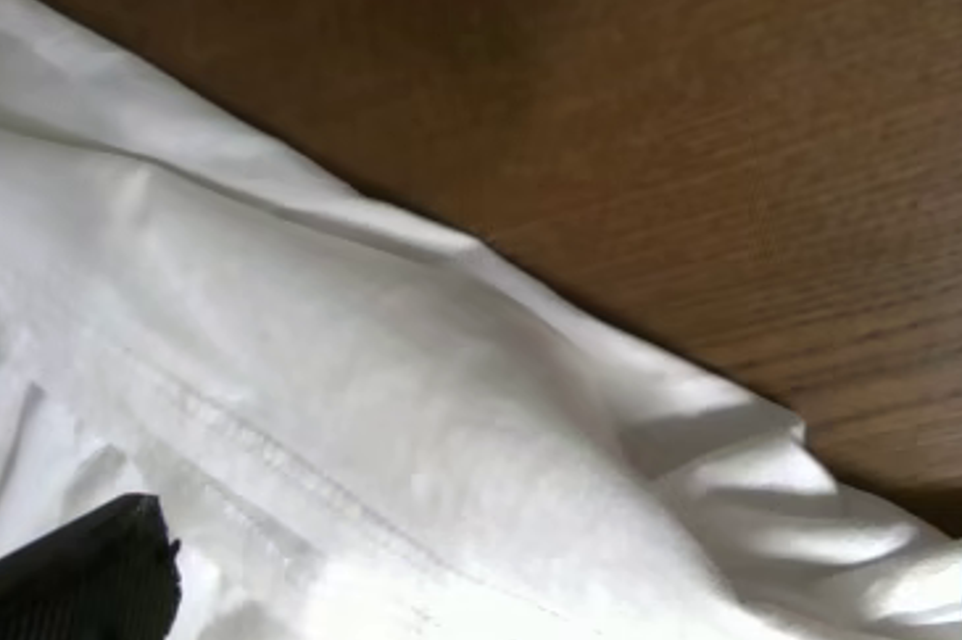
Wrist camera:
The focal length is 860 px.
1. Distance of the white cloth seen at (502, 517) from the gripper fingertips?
5 inches
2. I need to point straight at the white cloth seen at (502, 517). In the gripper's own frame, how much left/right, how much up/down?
left 1 inch, down 3 inches
